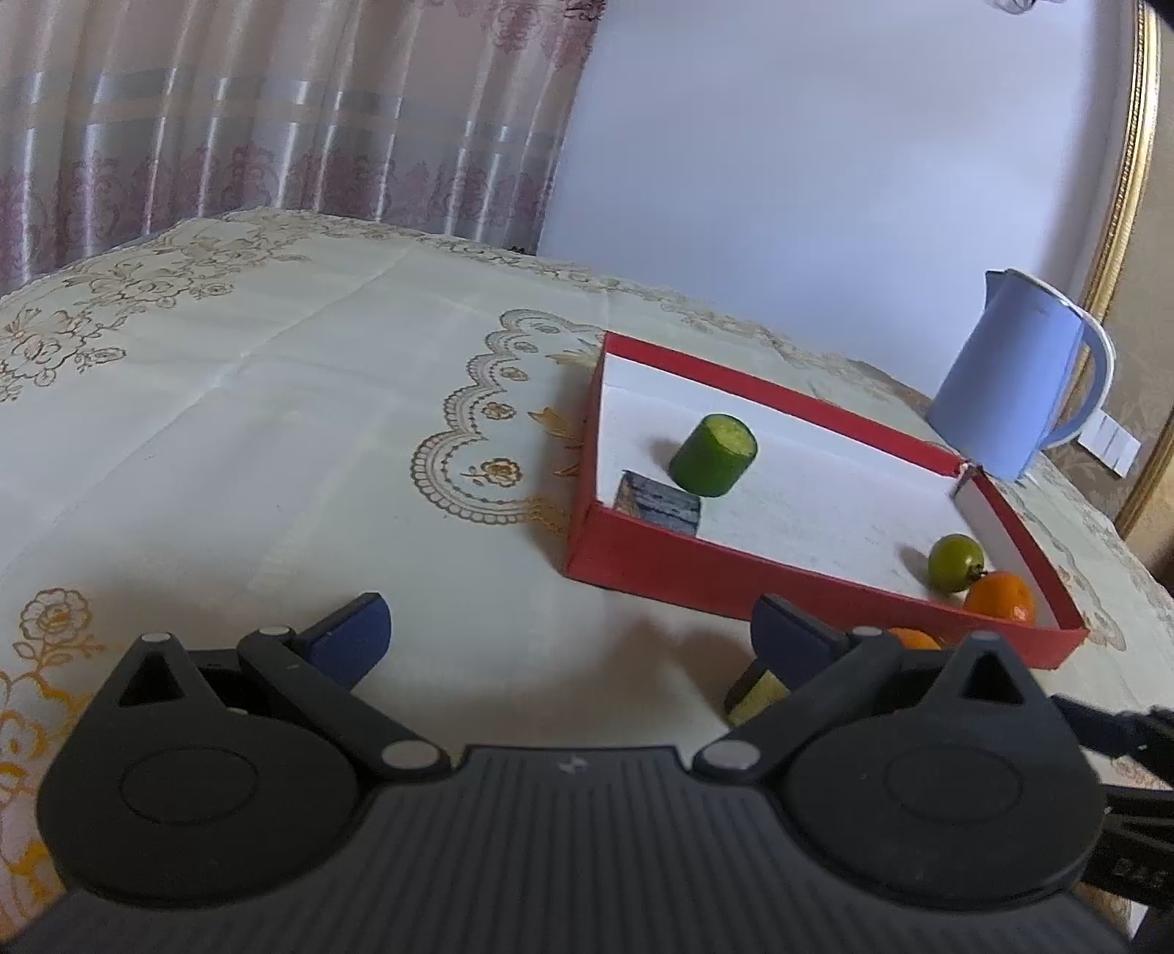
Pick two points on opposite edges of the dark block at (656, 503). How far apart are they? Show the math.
True size: about 3.1 cm
Opposite edges: (618, 488), (699, 520)
Apparent size = sqrt((699 - 618)^2 + (520 - 488)^2) = 87 px
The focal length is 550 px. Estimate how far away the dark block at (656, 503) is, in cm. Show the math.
Depth = focal length * true size / apparent size = 550 * 3.1 / 87 = 19.6 cm
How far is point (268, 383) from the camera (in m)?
0.243
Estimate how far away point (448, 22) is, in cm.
70.5
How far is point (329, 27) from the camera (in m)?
0.564
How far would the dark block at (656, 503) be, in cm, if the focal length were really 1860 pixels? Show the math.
Depth = focal length * true size / apparent size = 1860 * 3.1 / 87 = 66.3 cm
